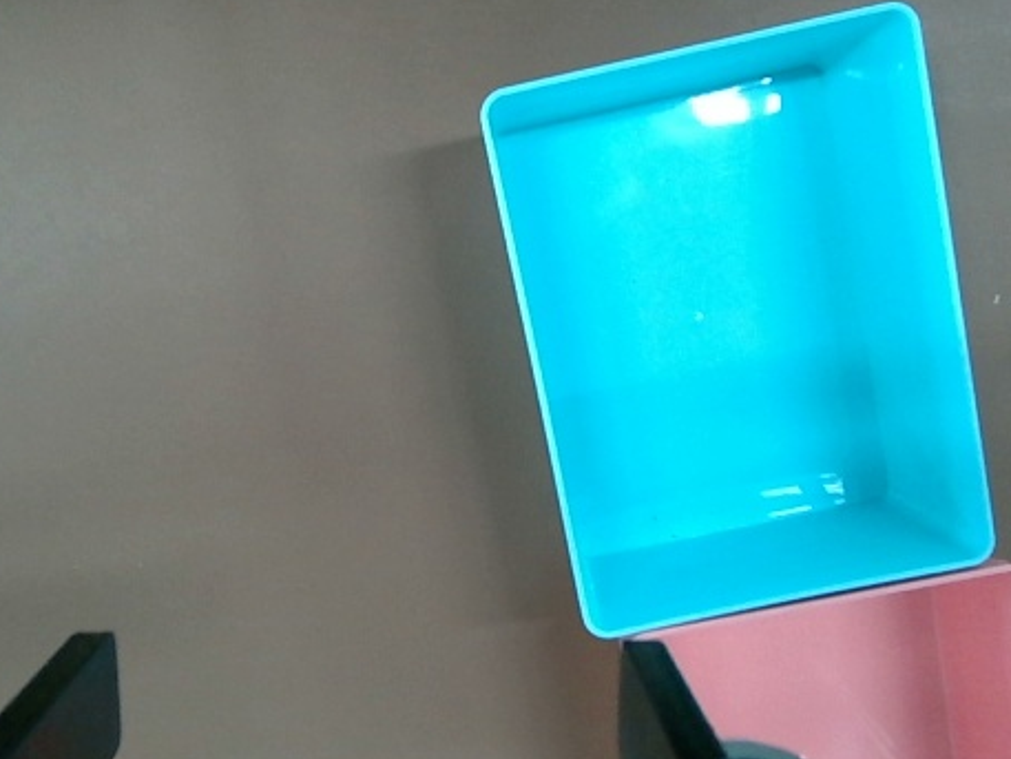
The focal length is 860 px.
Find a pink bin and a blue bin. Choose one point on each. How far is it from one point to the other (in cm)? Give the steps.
Pink bin: pixel (905, 687), depth ≈ 59.3 cm
Blue bin: pixel (724, 211), depth ≈ 57.0 cm
Offset in the image plane ≈ 35.5 cm
Depth offset = 59.3 − 57.0 = 2.3 cm
Total distance = √(offset in the image plane² + depth offset²) = √(35.5² + 2.3²) = 35.6 cm
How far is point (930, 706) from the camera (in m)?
0.594
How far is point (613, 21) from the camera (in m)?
0.560
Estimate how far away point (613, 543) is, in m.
0.596
